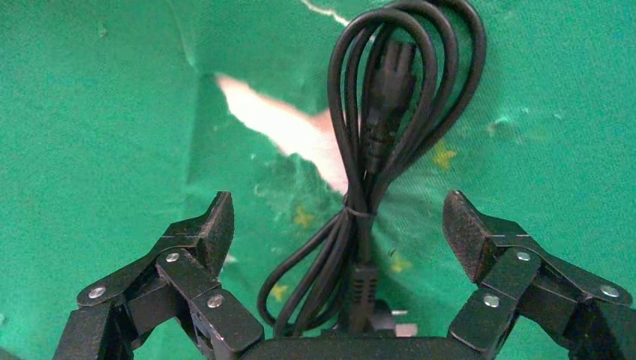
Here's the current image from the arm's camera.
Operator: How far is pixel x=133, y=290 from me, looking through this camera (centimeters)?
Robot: 9.7 cm
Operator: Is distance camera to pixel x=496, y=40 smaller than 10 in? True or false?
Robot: true
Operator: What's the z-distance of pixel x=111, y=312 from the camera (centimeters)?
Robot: 8.6 cm
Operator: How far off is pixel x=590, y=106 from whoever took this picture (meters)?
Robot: 0.152 m
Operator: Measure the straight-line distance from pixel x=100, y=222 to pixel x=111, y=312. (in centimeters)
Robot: 19.6 cm
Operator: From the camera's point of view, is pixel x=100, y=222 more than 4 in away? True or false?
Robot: true
